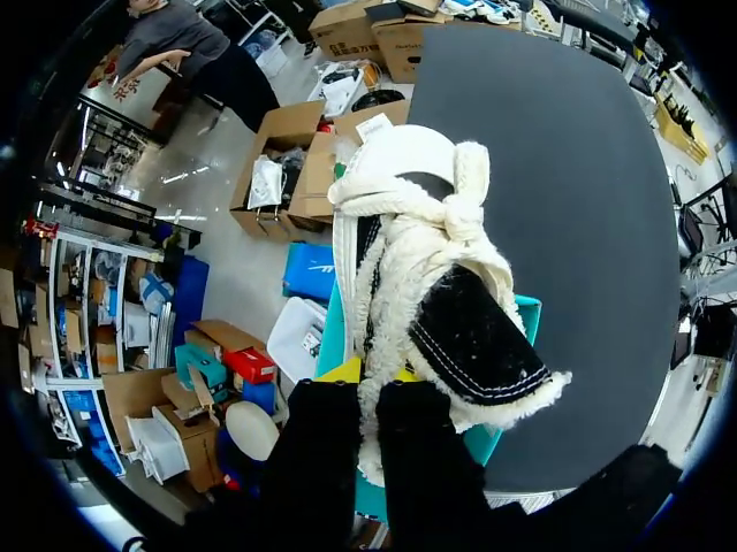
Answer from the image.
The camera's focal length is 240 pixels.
Give an estimate of the distance between point (576, 261) and the white fleecy shoe at (437, 265). Use m. approx. 0.368 m
How far is the white fleecy shoe at (437, 265) from where the picture was taken, in m? approx. 0.093 m
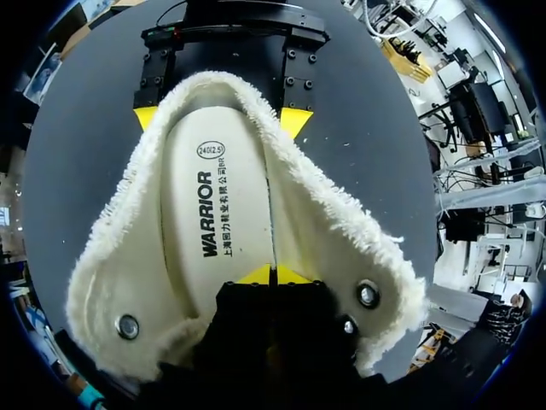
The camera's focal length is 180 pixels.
Give an estimate of the distance between the insole at (217, 214) and point (357, 59). Use m. approx. 0.248 m
How far is the insole at (217, 214) from where the picture was taken, in m? approx. 0.099 m
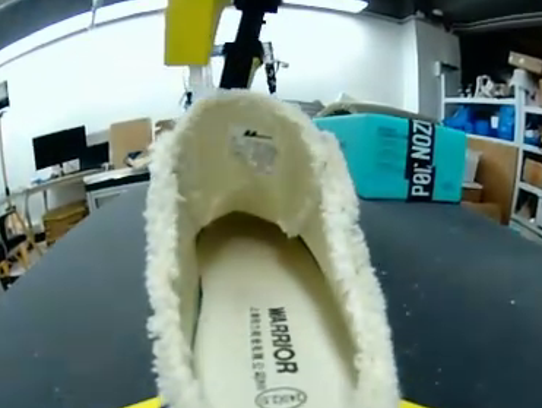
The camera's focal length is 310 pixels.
Give an estimate of the distance between the shoe at (173, 353) and point (333, 198). Use m. approx. 0.078 m
How far is point (495, 103) from where the picture was taken, in m? approx. 2.447 m
